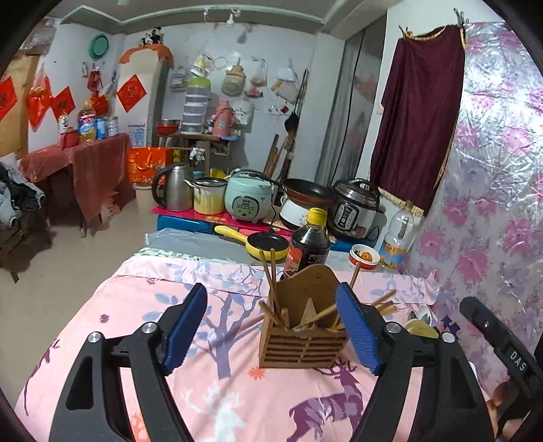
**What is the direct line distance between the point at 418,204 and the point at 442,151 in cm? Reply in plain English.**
The vector from the point at 418,204 to the point at 442,151 has a length of 23.1cm.

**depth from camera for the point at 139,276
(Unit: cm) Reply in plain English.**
The depth of the point at 139,276 is 46.8cm.

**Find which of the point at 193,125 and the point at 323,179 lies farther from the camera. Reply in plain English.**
From the camera's viewpoint, the farther of the point at 193,125 and the point at 323,179 is the point at 323,179.

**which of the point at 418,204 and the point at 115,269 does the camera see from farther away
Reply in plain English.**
For the point at 418,204 versus the point at 115,269, the deeper object is the point at 115,269.

